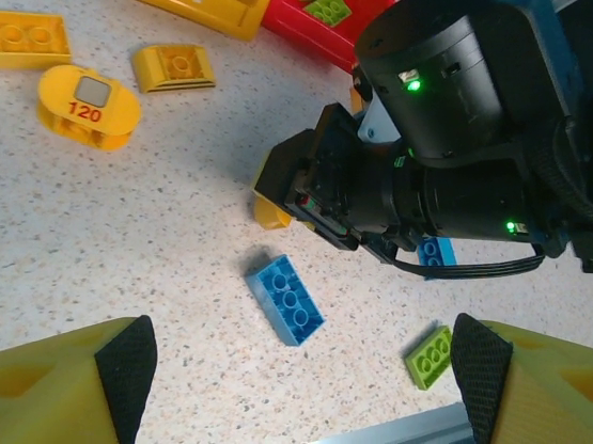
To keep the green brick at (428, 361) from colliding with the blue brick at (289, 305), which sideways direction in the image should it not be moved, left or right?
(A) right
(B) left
B
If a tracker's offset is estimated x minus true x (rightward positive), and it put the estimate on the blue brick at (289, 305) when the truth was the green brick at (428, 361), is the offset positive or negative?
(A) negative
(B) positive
A
